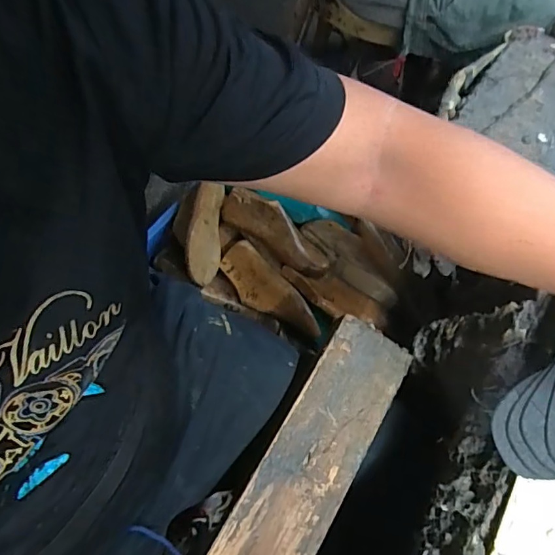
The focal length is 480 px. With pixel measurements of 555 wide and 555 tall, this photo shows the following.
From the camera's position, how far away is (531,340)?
41.5 centimetres

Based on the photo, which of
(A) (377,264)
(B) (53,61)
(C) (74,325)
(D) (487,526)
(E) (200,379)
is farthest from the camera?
(A) (377,264)

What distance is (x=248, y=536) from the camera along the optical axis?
17.51 inches

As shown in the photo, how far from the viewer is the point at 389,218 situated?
1.084 feet

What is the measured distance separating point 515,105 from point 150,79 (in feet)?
1.332

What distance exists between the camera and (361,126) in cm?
29.2

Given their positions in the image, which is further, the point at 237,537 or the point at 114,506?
the point at 237,537

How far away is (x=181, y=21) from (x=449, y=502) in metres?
0.363

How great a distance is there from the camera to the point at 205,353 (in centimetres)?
52.1

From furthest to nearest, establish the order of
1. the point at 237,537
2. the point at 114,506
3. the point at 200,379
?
the point at 200,379 > the point at 237,537 > the point at 114,506

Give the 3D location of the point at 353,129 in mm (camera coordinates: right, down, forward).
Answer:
(46, -91, 288)

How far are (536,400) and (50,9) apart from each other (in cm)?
37.6

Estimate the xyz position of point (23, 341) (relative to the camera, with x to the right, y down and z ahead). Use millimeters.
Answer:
(-145, 36, 279)

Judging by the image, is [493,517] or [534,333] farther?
[534,333]

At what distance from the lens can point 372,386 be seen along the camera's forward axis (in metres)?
0.497

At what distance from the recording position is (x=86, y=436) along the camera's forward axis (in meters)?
0.346

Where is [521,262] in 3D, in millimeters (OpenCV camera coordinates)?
(158, -10, 302)

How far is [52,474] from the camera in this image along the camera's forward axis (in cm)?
33.6

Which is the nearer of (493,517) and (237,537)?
(493,517)

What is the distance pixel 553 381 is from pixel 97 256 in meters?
0.330

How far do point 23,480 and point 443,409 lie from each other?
0.416m

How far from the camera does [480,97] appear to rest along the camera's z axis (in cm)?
47.5

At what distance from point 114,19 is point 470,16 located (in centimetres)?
81.5
